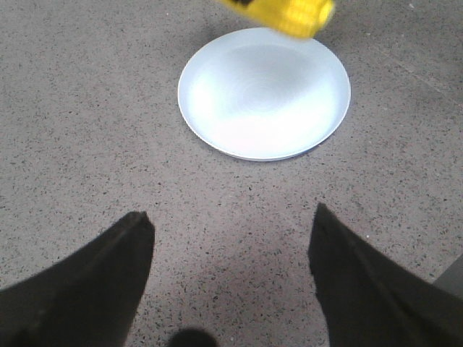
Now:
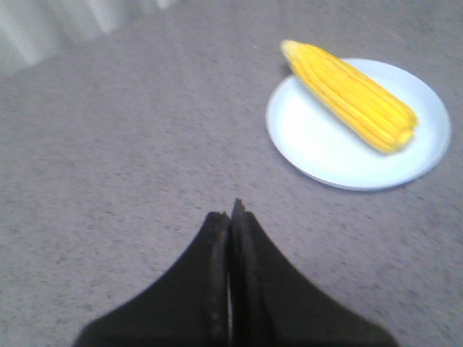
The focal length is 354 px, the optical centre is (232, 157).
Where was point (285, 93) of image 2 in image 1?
[194, 64]
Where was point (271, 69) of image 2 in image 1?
[181, 38]
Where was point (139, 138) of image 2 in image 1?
[37, 120]
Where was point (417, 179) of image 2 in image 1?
[319, 145]
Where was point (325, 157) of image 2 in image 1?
[234, 129]
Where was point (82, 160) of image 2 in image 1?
out of view
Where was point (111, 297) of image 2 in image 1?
hidden
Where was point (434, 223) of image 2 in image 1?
[334, 187]
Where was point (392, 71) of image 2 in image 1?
hidden
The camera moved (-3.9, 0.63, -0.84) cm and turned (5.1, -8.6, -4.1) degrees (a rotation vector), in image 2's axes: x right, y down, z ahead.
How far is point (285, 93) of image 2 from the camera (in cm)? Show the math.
Match in image 1: (194, 64)
Lens distortion: small
Corrected for the turn = (194, 64) rotated by (-5.1, 8.6, 4.1) degrees = (253, 97)
Disparity in x = 253 - 285 = -32 px
Pixels from centre = 253 - 232 = 21 px
Depth = (focal length · move right - pixels from centre · move ahead) / disparity = (354 · (-3.9) - 21 · (-0.84)) / (-32) = (-1380.6 - (-17.64)) / (-32) = -1362.96 / (-32) = 42.6 cm
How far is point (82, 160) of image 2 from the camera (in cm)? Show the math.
Match in image 1: out of view, so can't triangulate
Depth ≈ 43.7 cm
